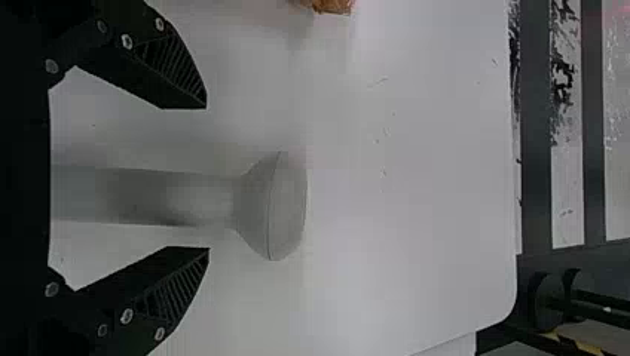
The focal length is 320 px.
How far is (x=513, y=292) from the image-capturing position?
1.325 feet

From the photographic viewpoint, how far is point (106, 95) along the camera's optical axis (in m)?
0.197

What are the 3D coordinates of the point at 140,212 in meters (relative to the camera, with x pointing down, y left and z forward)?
(0.022, 0.109, 0.195)

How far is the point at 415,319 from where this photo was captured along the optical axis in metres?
0.321

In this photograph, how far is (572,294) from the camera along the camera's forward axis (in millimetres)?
1951

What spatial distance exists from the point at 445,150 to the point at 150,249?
11.52 inches

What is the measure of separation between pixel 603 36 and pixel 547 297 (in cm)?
195.9

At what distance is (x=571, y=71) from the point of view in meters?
2.084

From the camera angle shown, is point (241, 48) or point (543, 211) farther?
point (543, 211)

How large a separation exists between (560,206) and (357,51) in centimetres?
223.6

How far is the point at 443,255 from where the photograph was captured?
1.124ft

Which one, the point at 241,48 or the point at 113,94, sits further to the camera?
the point at 241,48

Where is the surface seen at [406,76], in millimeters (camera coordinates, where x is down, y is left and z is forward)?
(-101, -87, 324)

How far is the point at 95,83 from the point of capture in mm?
195

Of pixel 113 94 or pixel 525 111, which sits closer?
pixel 113 94

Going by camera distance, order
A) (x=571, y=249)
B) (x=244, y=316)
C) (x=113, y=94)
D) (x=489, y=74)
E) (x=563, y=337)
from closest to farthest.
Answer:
(x=113, y=94), (x=244, y=316), (x=489, y=74), (x=563, y=337), (x=571, y=249)

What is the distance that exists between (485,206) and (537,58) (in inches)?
78.36

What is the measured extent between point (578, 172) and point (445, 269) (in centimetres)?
235.5

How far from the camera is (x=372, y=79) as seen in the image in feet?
0.992

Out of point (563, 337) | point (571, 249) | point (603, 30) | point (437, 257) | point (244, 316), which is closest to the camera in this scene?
point (244, 316)

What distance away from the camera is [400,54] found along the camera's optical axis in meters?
0.322

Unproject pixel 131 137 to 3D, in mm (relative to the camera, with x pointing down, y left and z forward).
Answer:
(-25, 120, 204)

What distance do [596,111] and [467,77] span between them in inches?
102.92
